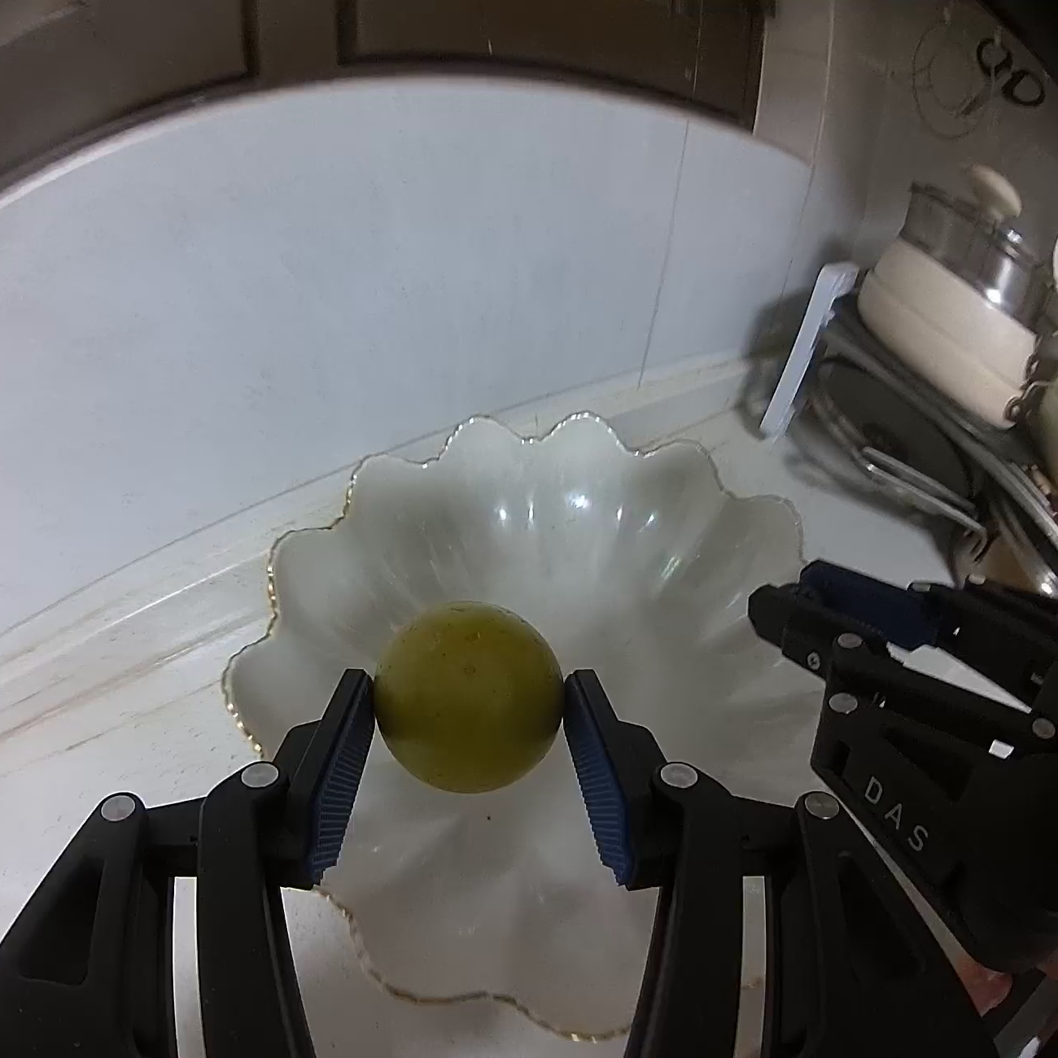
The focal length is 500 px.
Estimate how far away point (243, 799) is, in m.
0.064
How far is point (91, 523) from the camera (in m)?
0.188
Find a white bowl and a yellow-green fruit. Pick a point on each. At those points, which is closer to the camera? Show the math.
White bowl: at (629, 556), depth ~ 27.5 cm
Yellow-green fruit: at (466, 681), depth ~ 9.9 cm
Compare the depths: 9.9 < 27.5
Answer: yellow-green fruit
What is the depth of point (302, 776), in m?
0.073
